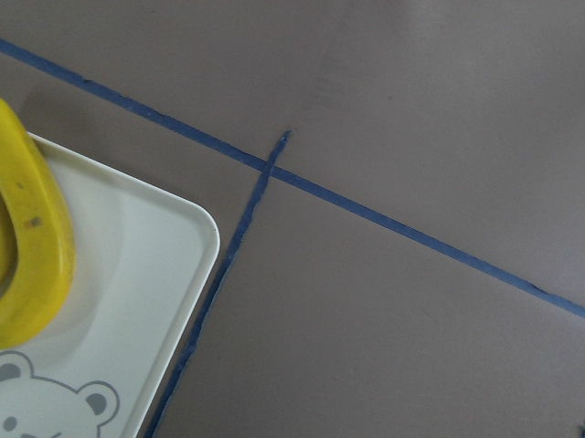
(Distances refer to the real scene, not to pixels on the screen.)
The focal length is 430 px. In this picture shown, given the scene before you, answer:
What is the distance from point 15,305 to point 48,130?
0.455ft

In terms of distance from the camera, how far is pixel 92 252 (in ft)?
1.11

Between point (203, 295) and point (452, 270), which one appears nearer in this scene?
point (203, 295)

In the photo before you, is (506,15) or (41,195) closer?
(41,195)

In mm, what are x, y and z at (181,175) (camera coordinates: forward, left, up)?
(358, 94, 39)

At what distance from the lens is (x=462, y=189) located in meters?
0.41

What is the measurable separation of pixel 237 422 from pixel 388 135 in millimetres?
288

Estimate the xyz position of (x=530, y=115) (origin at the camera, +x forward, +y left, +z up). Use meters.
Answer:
(0.434, -0.243, 0.109)

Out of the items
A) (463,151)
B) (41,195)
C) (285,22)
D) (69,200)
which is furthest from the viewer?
(463,151)

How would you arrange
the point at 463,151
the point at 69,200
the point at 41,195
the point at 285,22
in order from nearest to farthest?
the point at 41,195 < the point at 69,200 < the point at 285,22 < the point at 463,151

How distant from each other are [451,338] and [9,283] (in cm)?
37.5

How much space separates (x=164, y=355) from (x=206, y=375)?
0.126 ft

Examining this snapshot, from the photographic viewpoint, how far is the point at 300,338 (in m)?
0.37

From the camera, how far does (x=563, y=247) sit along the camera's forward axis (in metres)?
0.43

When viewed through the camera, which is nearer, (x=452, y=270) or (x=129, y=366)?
(x=129, y=366)

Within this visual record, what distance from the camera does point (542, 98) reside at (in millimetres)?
438

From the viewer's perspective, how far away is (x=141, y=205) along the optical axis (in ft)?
1.14

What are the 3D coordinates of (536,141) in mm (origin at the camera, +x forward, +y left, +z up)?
(434, -249, 82)

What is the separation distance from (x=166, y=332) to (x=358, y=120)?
9.87 inches

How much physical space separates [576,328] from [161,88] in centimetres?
46.5

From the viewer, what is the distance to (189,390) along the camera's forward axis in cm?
35.1

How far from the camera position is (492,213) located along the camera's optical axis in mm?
419

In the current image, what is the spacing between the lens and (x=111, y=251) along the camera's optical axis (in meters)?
0.34
